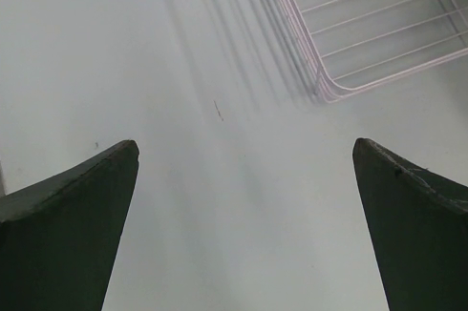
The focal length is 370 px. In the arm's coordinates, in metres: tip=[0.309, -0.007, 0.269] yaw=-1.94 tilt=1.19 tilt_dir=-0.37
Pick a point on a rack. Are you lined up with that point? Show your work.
Rack: at (382, 0)
Where the gripper would land if lowered straight down: (252, 194)
Offset right in the image ~ 0.164 m
Offset up in the image ~ 0.232 m
Image right, in the arm's axes = (cos(yaw), sin(yaw)) = (cos(-1.94), sin(-1.94)) = (-0.361, -0.933)
Image up, in the arm's axes = (-sin(yaw), cos(yaw)) = (0.933, -0.361)
Move = offset right * image right + offset up * image up = 0.164 * (-0.361, -0.933) + 0.232 * (0.933, -0.361) = (0.157, -0.237) m
Target = tip + move = (0.309, -0.007) + (0.157, -0.237) = (0.466, -0.244) m
Distance to move = sqrt(0.157**2 + (-0.237)**2) = 0.284 m
Lined up (within 0.02 m)? 0.284 >= 0.02, so no
